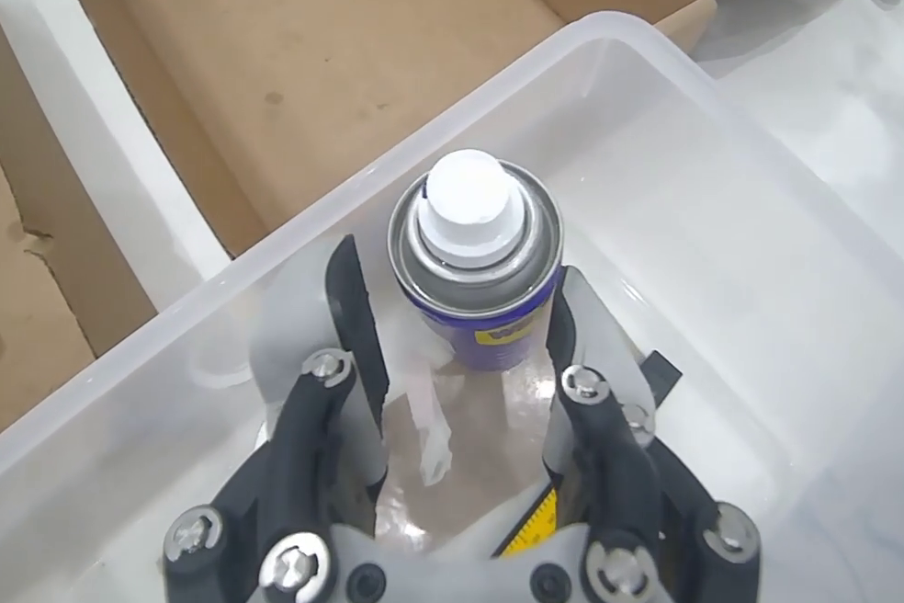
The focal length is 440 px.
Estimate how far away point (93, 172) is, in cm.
21.5
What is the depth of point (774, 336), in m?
0.205
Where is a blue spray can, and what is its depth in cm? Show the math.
Location: (476, 283)
Edge pixels: (421, 313), (550, 196)
Size in the image = √((550 − 421)² + (313 − 196)²) = 174 px
True size ≈ 4.1 cm
Distance = focal length × true size / size in the image = 440 × 4.1 / 174 = 10.4 cm
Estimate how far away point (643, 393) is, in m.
0.094
